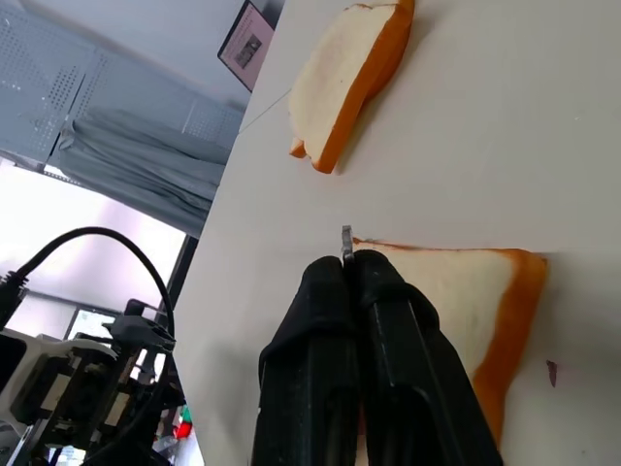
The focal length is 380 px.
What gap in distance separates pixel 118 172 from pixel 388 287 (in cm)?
144.6

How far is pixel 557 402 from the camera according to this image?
10.0 cm

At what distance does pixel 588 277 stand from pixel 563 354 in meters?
0.02

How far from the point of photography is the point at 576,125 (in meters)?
0.12

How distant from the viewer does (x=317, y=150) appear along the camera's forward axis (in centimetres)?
26.3

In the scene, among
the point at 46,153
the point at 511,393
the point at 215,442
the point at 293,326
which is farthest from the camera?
the point at 46,153

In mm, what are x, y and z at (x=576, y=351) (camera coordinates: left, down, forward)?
(-71, 31, 100)

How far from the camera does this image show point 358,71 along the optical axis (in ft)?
0.77

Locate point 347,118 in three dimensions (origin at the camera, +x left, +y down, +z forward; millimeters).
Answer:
(-27, -74, 247)

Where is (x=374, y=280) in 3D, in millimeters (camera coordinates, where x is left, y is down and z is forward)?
(-13, 9, 74)

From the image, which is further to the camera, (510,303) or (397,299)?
(510,303)

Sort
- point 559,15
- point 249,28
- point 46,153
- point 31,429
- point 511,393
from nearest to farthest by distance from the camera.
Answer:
point 511,393 → point 559,15 → point 31,429 → point 249,28 → point 46,153

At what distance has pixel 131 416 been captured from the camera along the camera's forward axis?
0.24 metres

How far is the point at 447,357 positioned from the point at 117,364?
0.763ft

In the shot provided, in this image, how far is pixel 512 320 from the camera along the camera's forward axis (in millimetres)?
111

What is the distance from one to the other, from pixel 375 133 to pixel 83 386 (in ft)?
0.77

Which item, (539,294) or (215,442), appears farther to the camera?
(215,442)

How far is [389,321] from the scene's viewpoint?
0.215 feet

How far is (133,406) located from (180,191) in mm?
1230

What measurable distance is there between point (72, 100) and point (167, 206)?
1.526 ft

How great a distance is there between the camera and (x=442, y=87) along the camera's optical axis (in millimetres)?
194

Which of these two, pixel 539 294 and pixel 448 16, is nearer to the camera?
pixel 539 294

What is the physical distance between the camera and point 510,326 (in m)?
0.11
